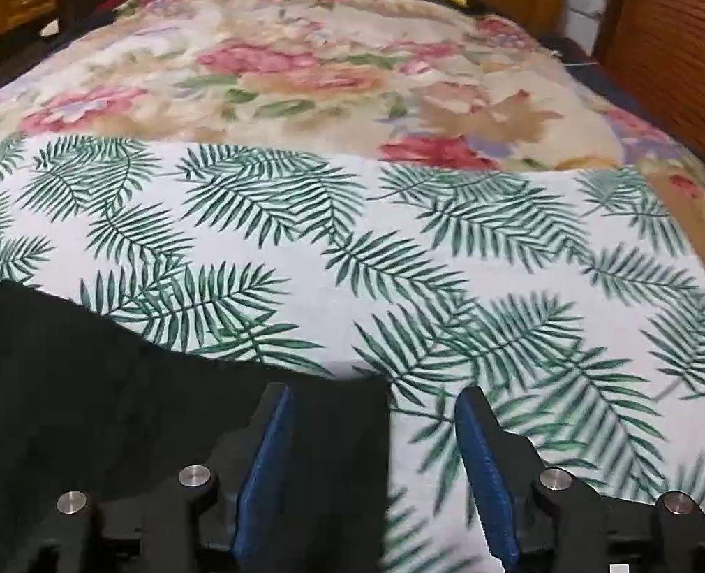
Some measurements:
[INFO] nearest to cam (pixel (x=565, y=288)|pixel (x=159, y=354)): pixel (x=159, y=354)
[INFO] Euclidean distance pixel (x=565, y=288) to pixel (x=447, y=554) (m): 0.214
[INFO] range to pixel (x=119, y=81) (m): 0.600
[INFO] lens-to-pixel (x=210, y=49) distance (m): 0.746
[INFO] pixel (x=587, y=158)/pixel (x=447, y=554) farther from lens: pixel (x=587, y=158)
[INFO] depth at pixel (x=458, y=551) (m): 0.173
